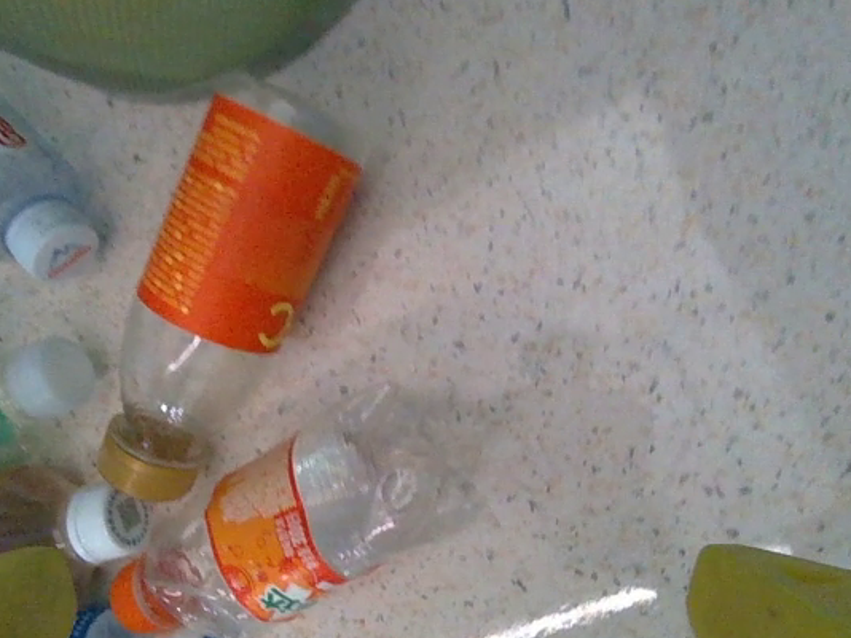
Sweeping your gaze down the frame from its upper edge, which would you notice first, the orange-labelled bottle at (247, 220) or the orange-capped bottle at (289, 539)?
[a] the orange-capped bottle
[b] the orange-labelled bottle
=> b
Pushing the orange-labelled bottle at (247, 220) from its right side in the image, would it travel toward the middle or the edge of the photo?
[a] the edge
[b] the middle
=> a
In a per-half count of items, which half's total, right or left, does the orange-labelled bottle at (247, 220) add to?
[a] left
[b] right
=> a
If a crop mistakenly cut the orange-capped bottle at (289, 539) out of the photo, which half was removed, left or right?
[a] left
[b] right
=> a
